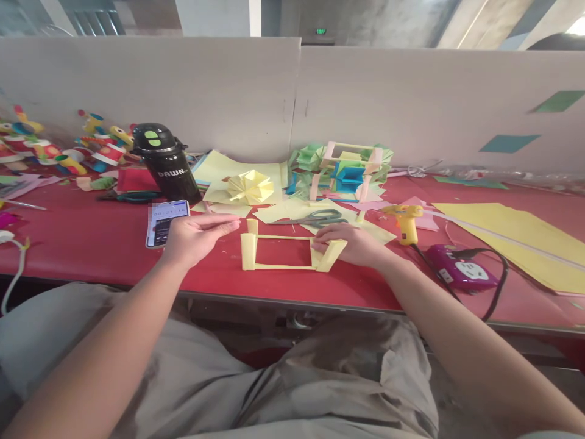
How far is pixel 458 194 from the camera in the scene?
0.659 m

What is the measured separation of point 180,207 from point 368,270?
0.410 metres

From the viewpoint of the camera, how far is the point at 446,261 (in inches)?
14.48

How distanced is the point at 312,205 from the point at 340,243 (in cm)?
23.7

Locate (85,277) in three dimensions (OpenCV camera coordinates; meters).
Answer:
(-0.355, 0.133, 0.293)

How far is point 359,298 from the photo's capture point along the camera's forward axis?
0.317 meters

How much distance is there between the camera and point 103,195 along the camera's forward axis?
18.59 inches

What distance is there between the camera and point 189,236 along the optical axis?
0.249 metres

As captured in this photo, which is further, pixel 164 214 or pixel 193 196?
pixel 193 196

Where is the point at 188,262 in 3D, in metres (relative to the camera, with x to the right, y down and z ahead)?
(-0.141, 0.077, 0.245)

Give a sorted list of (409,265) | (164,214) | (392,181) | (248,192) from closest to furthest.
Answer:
1. (409,265)
2. (164,214)
3. (248,192)
4. (392,181)

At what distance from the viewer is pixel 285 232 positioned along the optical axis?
415 mm

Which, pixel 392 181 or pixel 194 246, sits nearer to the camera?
pixel 194 246

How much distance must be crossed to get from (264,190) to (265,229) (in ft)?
0.434

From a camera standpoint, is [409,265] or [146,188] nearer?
[409,265]

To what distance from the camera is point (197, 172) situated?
57.0 cm

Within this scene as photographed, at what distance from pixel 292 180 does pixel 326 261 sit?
0.380 meters

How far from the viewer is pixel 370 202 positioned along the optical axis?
55.2cm

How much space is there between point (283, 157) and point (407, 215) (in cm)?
46.4

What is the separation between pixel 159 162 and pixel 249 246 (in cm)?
31.3

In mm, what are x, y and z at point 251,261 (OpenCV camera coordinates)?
(-70, 91, 310)

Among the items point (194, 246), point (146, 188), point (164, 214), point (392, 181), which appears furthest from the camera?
point (392, 181)

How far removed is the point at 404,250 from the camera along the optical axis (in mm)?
415
